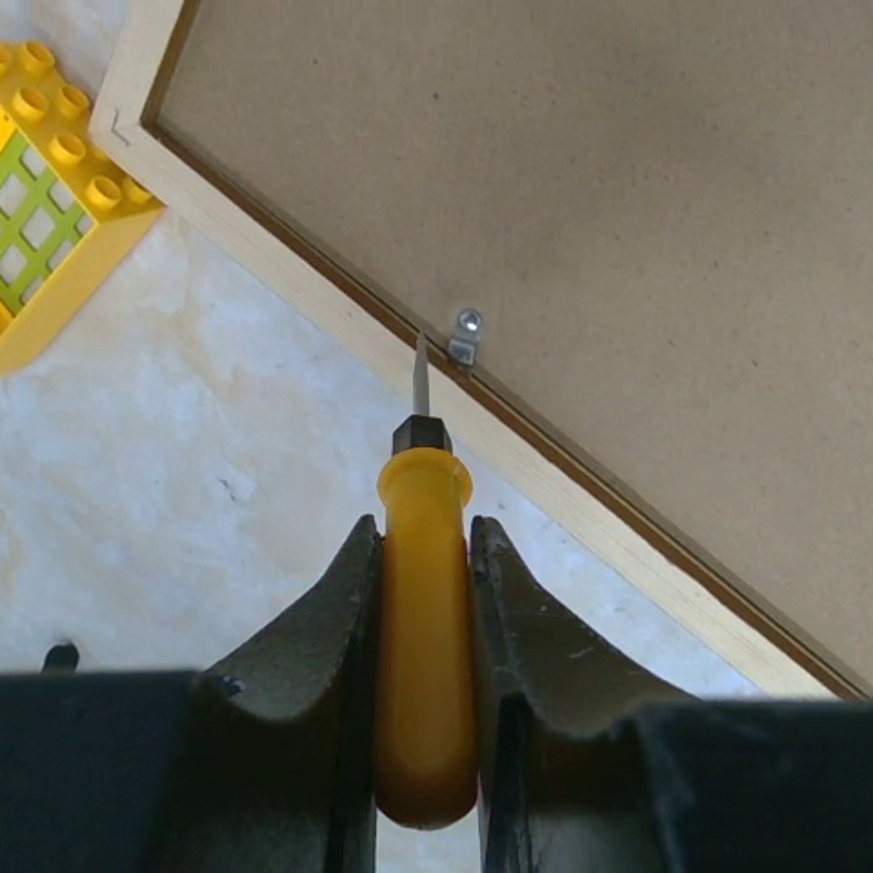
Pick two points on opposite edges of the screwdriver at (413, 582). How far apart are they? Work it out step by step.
Physical span ≈ 1.3 cm
Edge pixels: (382, 582), (466, 582)
Span in pixels = 466 - 382 = 84 px
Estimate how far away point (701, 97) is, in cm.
18.4
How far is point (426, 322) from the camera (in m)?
0.24
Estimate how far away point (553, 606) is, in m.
0.10
